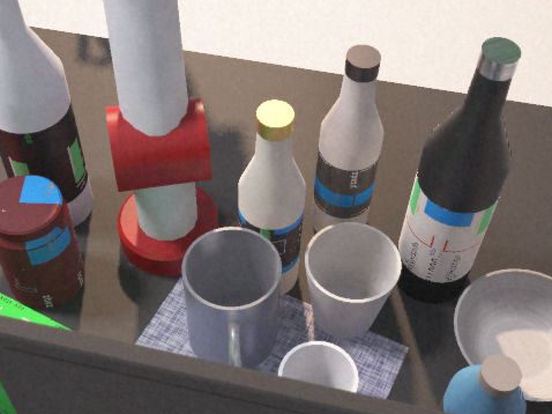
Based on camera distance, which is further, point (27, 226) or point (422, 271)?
point (422, 271)

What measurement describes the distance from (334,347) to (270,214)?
12.6 cm

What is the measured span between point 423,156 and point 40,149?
0.348 meters

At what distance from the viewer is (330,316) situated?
0.765m

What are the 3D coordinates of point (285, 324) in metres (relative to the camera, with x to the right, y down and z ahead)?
(0.010, 0.114, 0.811)

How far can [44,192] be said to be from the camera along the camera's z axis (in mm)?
744

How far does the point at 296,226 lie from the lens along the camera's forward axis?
75.1 centimetres

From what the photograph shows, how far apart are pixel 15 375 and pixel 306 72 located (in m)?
0.762

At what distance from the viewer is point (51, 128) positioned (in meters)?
0.760

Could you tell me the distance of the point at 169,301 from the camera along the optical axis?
2.702 feet

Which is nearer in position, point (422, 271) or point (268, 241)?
point (268, 241)

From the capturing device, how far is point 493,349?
31.37 inches

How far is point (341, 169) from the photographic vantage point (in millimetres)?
785

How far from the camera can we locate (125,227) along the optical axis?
0.834m

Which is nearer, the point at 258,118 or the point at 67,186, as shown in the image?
the point at 258,118

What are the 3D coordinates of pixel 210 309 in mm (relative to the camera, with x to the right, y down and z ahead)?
(-54, 85, 694)

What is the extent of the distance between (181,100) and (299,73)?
1.106 ft

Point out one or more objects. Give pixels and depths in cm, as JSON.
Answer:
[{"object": "mug", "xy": [232, 281], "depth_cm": 80.6}, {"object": "cup", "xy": [350, 275], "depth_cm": 82.6}, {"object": "bottle", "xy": [275, 189], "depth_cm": 70.7}]
